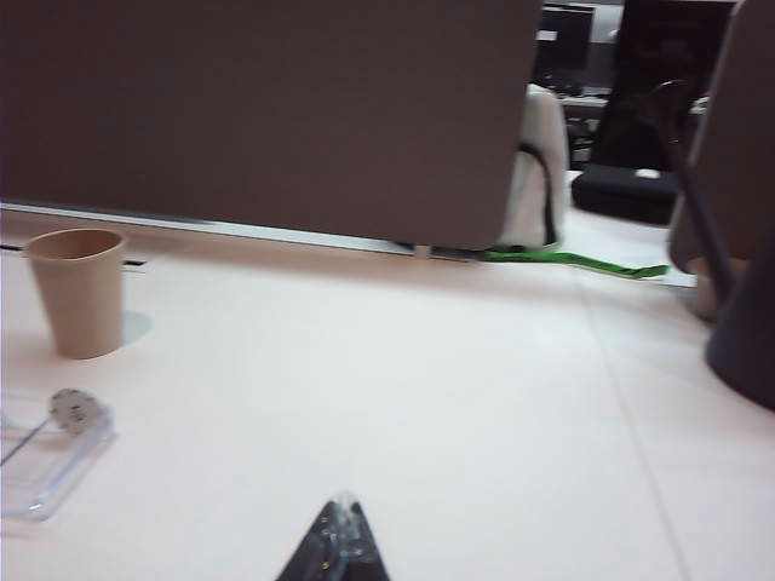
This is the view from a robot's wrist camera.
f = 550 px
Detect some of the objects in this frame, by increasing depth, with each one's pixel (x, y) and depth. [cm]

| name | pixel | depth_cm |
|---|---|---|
| clear plastic case | [49, 460] | 34.9 |
| brown paper cup | [78, 272] | 42.4 |
| black desk lamp | [740, 350] | 47.8 |
| dark gray panel | [734, 161] | 61.8 |
| dark gray panel | [383, 120] | 66.1 |
| green strap | [486, 256] | 73.6 |
| black office chair | [627, 174] | 107.0 |
| black computer monitor | [564, 32] | 346.3 |

